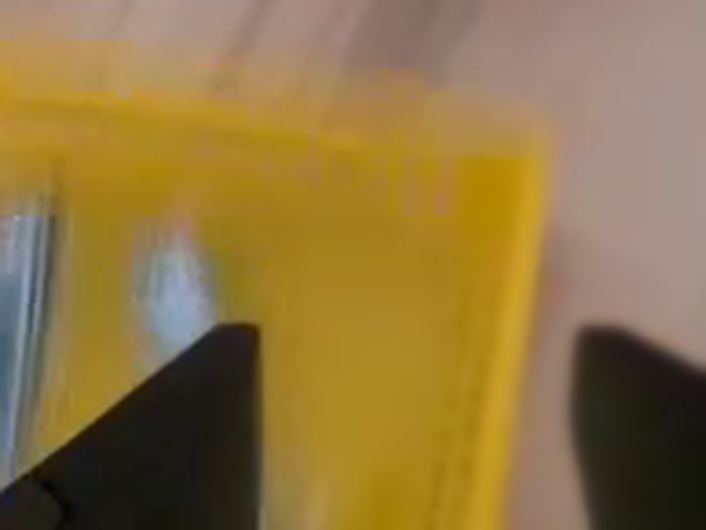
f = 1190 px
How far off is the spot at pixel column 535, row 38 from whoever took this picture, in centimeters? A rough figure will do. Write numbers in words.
Twenty-eight centimetres.
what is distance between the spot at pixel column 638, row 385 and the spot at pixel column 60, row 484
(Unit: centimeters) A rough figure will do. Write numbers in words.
Four centimetres.
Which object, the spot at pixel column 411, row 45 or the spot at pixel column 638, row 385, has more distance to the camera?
The spot at pixel column 411, row 45.
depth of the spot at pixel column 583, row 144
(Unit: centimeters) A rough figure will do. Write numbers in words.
Twenty-eight centimetres.
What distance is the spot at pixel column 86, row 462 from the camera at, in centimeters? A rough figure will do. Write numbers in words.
Eight centimetres.
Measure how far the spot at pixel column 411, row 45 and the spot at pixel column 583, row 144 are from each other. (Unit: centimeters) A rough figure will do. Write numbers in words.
Five centimetres.
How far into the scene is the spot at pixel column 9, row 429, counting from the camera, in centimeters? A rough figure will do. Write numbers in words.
Twenty-six centimetres.
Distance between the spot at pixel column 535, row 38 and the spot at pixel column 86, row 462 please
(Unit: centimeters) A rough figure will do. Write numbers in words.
Twenty-two centimetres.
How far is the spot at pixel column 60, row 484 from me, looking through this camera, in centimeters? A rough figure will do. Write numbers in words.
Eight centimetres.
